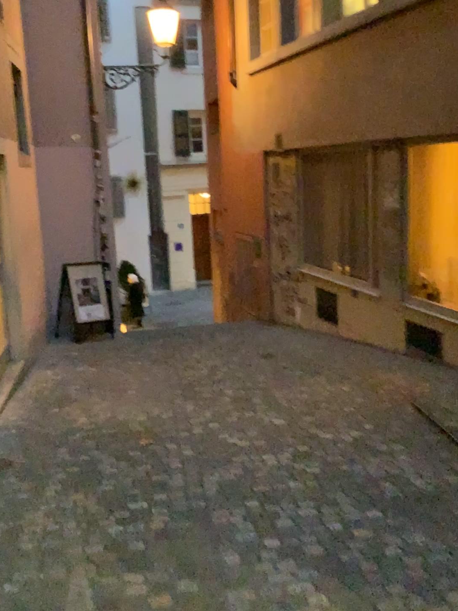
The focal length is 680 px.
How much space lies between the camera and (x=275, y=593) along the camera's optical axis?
2624mm

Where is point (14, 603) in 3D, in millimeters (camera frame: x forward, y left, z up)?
(2528, 791, -1092)

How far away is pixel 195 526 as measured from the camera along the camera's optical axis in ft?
10.5

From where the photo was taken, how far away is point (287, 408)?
196 inches

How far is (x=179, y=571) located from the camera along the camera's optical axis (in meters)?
2.79

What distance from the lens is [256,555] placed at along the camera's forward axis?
2.94 meters

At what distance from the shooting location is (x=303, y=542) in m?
3.07

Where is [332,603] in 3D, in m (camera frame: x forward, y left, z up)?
(2.57, -0.38, -1.09)

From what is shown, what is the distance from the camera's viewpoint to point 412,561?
291cm

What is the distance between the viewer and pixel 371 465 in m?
3.90

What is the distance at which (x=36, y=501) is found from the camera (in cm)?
358
